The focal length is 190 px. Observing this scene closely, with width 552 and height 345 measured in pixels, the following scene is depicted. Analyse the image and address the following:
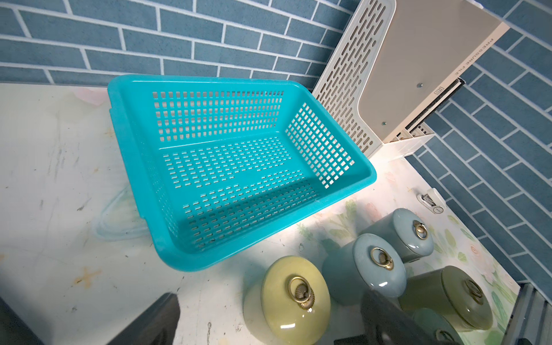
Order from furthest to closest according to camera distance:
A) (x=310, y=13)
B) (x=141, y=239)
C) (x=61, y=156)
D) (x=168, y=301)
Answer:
1. (x=310, y=13)
2. (x=61, y=156)
3. (x=141, y=239)
4. (x=168, y=301)

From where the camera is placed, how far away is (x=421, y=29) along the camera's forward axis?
36.0 centimetres

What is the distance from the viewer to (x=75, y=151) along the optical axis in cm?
29.3

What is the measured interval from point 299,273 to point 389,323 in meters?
0.141

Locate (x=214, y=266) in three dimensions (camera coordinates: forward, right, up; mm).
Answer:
(270, -78, -108)

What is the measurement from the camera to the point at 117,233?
0.253 meters

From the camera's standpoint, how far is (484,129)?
52.6cm

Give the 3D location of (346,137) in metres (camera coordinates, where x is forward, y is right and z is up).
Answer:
(0.374, 0.149, 0.083)

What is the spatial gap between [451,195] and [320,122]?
53.2 centimetres

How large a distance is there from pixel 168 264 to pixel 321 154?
338mm

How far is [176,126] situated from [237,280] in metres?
0.256

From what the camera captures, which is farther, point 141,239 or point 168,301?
point 141,239

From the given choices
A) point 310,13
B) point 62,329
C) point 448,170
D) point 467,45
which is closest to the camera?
point 62,329

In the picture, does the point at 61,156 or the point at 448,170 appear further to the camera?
the point at 448,170

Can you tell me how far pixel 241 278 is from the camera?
274 mm

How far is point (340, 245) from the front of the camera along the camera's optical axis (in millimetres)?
364

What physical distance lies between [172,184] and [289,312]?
0.248 metres

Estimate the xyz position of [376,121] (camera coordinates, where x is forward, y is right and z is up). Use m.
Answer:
(0.457, 0.251, 0.138)

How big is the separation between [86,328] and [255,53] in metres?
0.551

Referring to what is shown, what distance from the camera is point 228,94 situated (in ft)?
1.151

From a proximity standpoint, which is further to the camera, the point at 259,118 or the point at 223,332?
the point at 259,118

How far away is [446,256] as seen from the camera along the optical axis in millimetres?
454

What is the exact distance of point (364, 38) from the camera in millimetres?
436
